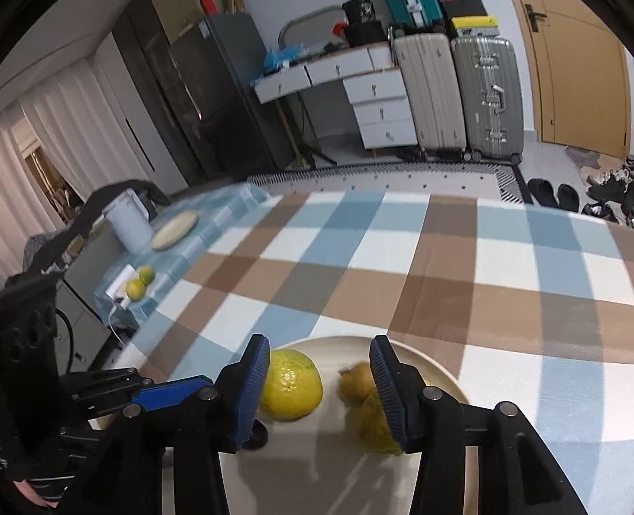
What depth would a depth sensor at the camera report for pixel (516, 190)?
39.0 inches.
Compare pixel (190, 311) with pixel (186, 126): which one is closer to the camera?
Pixel (190, 311).
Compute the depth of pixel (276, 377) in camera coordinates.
6.0 inches.
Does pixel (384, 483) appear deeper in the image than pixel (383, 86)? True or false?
False.
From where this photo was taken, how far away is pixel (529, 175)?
42.2 inches.
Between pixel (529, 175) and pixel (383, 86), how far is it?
37.9 inches.
